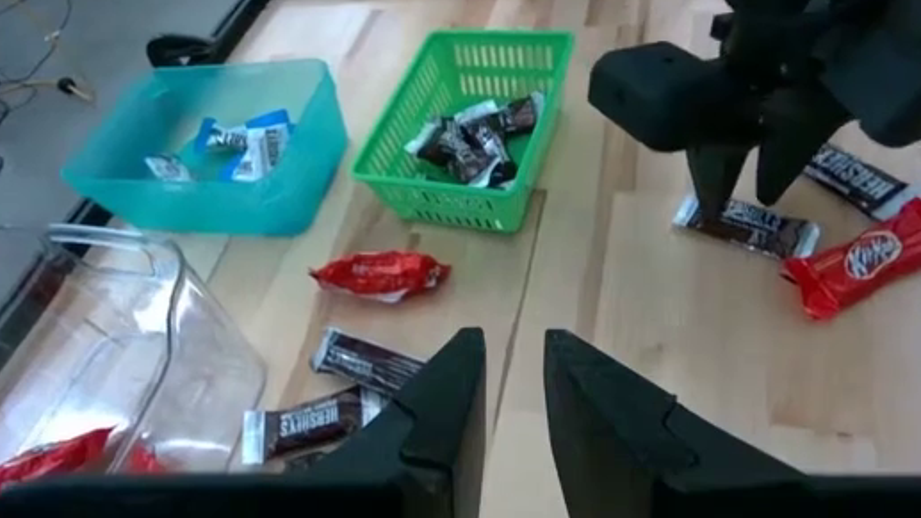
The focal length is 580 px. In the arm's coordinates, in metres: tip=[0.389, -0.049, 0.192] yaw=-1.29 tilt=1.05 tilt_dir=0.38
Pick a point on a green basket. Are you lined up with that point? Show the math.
Green basket: pixel (467, 130)
Where the gripper would land if it went straight down: below the image
Error right in the image ≈ -0.037 m
Error up in the image ≈ 0.272 m
Image right, in the arm's axes = (cos(yaw), sin(yaw)) = (cos(-1.29), sin(-1.29)) = (0.277, -0.961)
Image up, in the arm's axes = (-sin(yaw), cos(yaw)) = (0.961, 0.277)
Move = error right · image right + error up · image up = -0.037 · (0.277, -0.961) + 0.272 · (0.961, 0.277) = (0.251, 0.111) m
Target = tip + move = (0.389, -0.049) + (0.251, 0.111) = (0.640, 0.062) m
Distance to move = √(0.251² + 0.111²) = 0.274 m
Lined up (within 0.02 m)? 0.274 ≥ 0.02, so no
